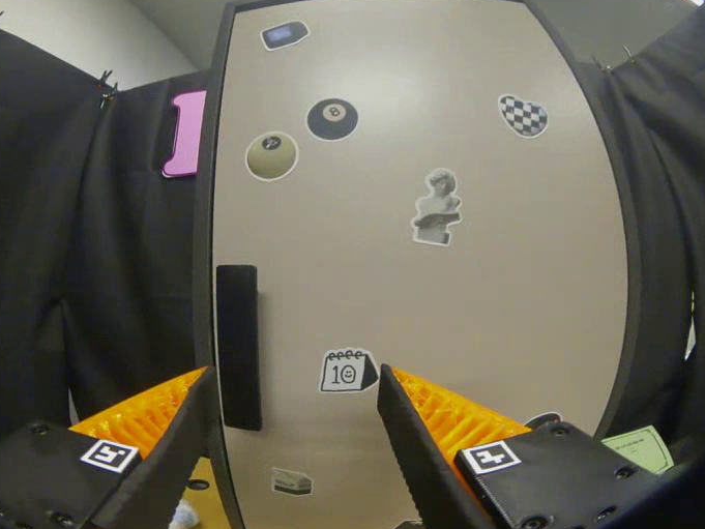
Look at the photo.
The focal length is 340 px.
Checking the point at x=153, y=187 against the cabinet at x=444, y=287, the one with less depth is the cabinet at x=444, y=287.
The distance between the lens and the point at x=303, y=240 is 10.0 inches.
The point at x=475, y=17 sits 9.6 inches from the camera.
